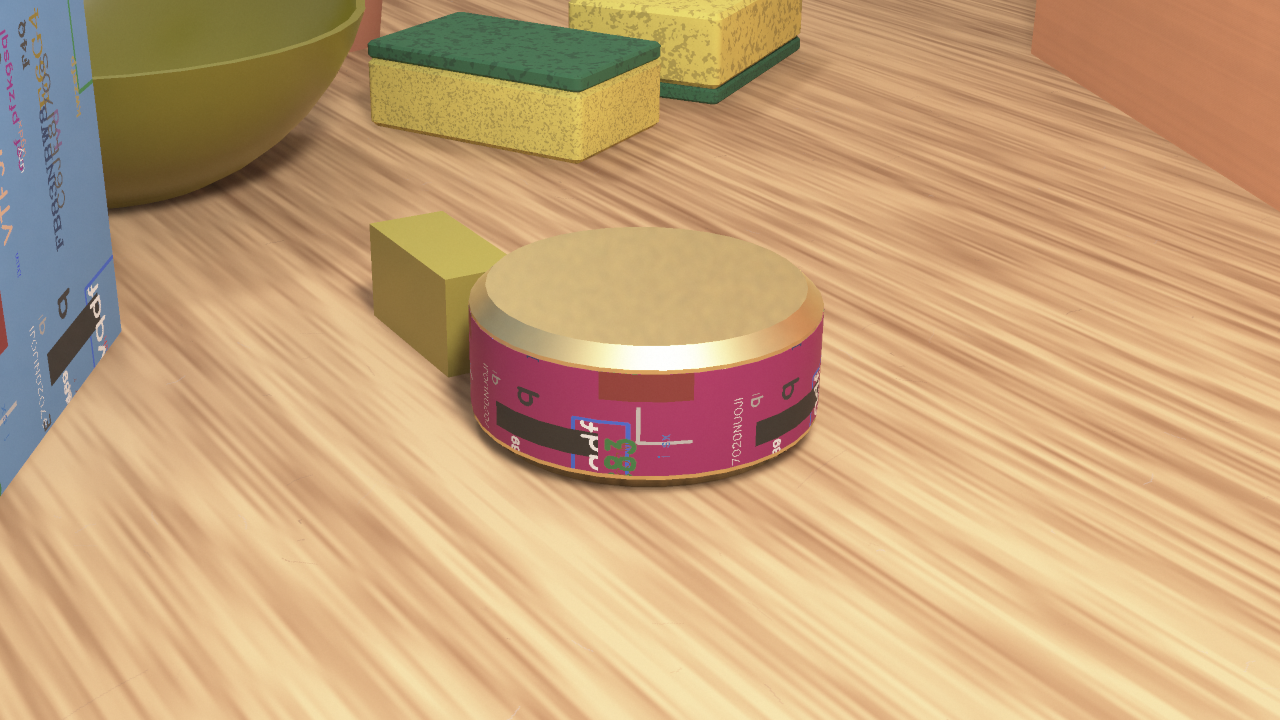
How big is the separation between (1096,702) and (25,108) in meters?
0.27

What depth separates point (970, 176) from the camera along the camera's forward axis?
606mm

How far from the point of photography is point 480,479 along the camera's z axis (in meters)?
0.40

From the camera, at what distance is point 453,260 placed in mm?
448

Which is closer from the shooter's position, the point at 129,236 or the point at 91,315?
the point at 91,315

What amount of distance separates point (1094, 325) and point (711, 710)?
216mm

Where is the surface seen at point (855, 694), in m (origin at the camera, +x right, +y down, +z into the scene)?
(0.040, 0.062, 0.322)

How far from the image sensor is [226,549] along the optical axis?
1.203ft

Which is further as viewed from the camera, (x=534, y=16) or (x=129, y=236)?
(x=534, y=16)

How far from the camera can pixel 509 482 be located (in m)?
0.40

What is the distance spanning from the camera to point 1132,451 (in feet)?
1.36

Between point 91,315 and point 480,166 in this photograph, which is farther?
point 480,166

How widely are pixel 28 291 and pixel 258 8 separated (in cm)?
27.2

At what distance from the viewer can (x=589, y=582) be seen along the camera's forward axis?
35.7 centimetres

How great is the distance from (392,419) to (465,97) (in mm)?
227

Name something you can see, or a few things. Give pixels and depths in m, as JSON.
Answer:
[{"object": "can", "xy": [645, 355], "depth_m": 0.380}, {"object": "block", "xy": [429, 283], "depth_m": 0.445}]

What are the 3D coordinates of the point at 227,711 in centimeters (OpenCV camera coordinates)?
(-7.5, 6.4, 31.5)

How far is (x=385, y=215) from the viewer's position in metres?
0.56
